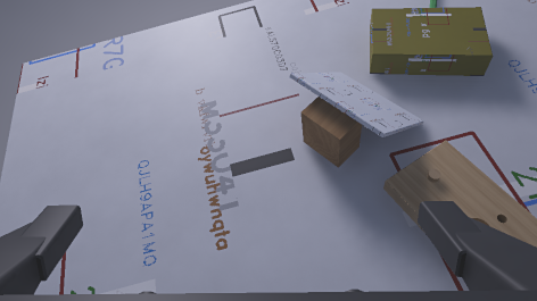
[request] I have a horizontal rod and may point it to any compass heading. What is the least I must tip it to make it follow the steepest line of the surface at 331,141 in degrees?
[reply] About 89 degrees.
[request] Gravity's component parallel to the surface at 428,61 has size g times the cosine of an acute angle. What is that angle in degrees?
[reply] About 0 degrees.
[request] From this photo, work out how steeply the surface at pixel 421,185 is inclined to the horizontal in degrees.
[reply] About 0 degrees.
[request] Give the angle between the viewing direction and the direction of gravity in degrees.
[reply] About 31 degrees.
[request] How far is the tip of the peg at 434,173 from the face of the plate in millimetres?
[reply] About 6 millimetres.
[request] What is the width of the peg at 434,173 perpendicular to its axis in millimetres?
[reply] About 9 millimetres.
